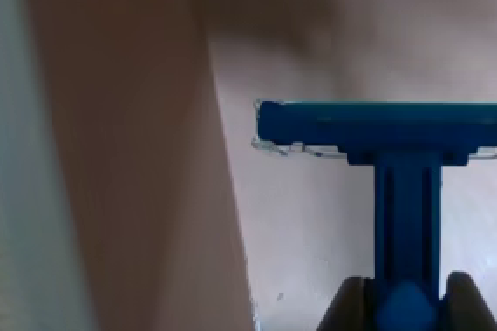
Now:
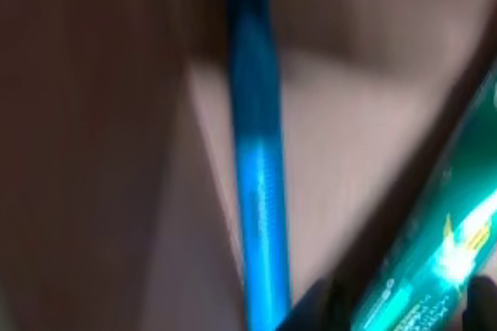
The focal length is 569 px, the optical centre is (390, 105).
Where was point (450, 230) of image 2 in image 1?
moved
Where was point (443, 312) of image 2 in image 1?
out of view
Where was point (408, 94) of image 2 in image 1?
hidden
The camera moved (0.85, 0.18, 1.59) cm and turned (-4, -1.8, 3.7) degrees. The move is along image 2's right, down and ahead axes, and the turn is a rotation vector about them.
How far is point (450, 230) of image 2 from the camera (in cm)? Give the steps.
Match in image 1: it moved, so can't triangulate
Depth by eye ≈ 13.3 cm
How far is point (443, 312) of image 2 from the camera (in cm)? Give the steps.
Match in image 1: out of view, so can't triangulate
Depth by eye ≈ 13.9 cm
